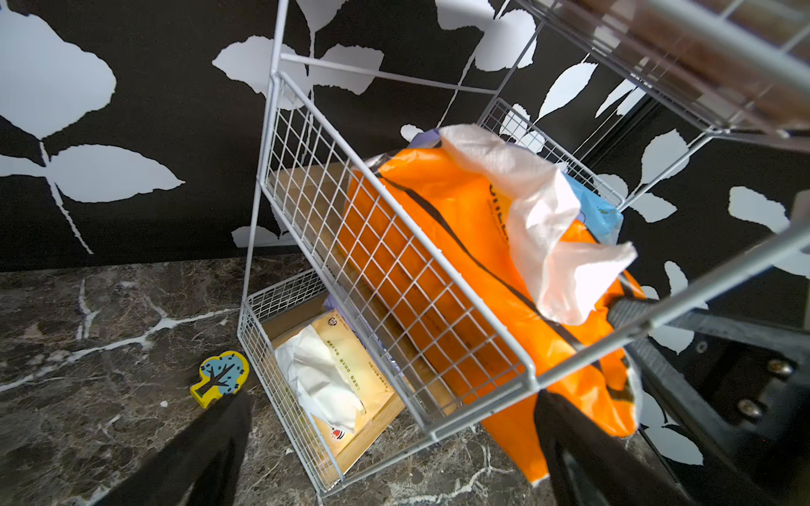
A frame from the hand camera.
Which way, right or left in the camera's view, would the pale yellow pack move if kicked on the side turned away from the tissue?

right

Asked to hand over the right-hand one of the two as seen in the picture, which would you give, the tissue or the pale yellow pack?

the tissue

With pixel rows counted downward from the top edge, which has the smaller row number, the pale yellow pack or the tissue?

the tissue

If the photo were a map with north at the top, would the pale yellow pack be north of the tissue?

no

